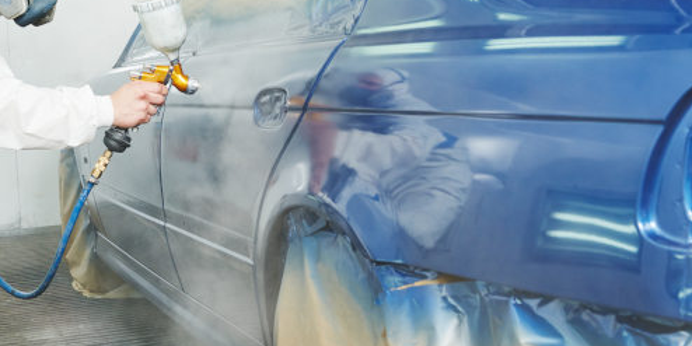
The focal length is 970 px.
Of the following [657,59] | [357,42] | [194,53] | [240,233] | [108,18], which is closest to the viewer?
[657,59]

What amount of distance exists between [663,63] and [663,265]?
26 centimetres

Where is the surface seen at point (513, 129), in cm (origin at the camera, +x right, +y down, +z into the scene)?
(24, -6, 142)

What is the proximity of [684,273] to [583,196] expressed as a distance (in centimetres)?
17

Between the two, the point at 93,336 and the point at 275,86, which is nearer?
the point at 275,86

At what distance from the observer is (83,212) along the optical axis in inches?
150

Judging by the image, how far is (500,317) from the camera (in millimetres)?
1477

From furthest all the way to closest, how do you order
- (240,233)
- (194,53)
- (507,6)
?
(194,53), (240,233), (507,6)

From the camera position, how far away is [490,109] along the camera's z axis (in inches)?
57.3

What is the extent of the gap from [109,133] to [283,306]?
60cm

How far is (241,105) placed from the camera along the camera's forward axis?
86.0 inches

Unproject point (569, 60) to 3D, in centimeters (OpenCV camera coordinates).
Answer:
(31, -16, 136)

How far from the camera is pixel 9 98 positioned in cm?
204

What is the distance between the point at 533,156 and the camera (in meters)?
1.38

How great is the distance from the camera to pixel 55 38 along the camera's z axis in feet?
16.7

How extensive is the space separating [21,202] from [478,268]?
4268mm

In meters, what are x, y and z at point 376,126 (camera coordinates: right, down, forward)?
(0.05, -0.08, 1.70)

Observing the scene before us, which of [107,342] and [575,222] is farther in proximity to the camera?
[107,342]

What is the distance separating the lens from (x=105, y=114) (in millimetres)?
2135

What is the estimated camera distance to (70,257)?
409 centimetres

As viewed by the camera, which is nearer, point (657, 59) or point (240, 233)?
point (657, 59)

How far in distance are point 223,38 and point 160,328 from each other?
4.77 feet

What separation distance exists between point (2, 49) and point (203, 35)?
2718 millimetres
